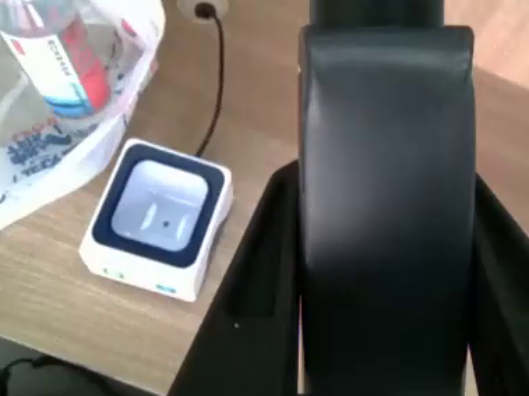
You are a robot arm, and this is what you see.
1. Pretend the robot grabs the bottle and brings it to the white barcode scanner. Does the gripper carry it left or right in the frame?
Right.
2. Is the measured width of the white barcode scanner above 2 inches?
Yes.
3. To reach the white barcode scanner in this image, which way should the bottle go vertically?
Down.
